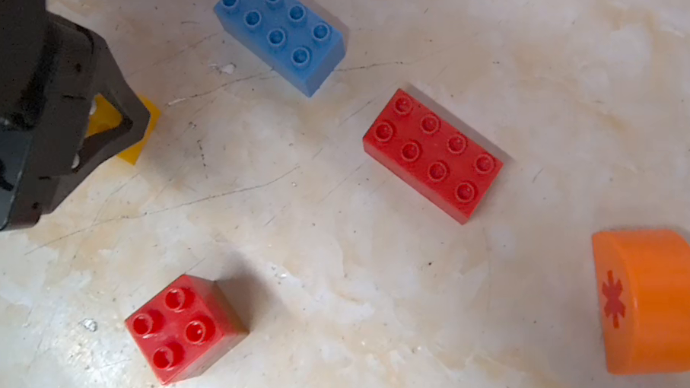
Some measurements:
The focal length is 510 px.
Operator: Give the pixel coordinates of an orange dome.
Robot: (653, 302)
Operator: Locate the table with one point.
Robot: (674, 38)
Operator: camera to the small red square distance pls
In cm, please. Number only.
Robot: 21.6
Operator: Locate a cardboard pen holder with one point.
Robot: Can't see any cardboard pen holder
